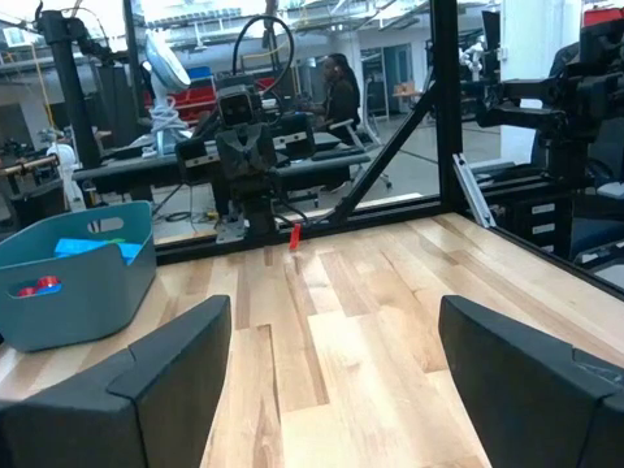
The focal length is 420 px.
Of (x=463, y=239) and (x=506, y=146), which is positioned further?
(x=506, y=146)

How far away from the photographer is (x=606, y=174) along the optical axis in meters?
0.85

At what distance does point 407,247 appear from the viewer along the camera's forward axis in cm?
66.8

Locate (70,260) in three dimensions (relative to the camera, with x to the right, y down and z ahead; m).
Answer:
(-0.275, 0.030, 0.468)

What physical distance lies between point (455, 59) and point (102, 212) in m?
0.66

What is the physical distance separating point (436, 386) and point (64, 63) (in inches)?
45.97

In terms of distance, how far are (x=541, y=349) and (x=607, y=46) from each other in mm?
851

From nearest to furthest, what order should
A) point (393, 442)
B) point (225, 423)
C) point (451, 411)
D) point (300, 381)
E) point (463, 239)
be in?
1. point (393, 442)
2. point (451, 411)
3. point (225, 423)
4. point (300, 381)
5. point (463, 239)

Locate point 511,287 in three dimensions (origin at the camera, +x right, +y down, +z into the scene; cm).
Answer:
(23.5, 6.4, 50.0)

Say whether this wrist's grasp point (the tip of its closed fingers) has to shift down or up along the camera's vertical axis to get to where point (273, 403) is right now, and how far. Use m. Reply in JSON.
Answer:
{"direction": "down", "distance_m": 0.130}

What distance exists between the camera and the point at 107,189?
112.6 centimetres

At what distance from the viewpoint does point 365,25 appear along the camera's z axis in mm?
4576

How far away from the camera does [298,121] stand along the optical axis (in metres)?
0.62

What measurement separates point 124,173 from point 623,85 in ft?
3.58

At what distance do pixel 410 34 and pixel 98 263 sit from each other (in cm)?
486.4

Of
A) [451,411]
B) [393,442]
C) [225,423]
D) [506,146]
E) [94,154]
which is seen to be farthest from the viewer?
[506,146]

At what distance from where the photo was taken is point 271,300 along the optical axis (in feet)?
1.84

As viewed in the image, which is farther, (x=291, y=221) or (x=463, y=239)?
(x=291, y=221)

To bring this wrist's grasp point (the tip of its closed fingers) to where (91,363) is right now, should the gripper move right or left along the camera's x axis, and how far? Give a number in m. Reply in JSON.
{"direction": "left", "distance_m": 0.260}

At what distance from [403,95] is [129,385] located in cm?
497.7

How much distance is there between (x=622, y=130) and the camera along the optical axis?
79.3 centimetres

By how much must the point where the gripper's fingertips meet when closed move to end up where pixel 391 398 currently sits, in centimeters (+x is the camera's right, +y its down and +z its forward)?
(6.1, 11.9, 24.6)

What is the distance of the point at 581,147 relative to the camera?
800mm

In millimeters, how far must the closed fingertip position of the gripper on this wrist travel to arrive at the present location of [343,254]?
574

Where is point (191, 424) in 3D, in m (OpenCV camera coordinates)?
(-0.023, 0.036, 0.079)

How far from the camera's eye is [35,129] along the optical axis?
15.002 ft

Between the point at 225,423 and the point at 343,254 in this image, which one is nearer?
the point at 225,423
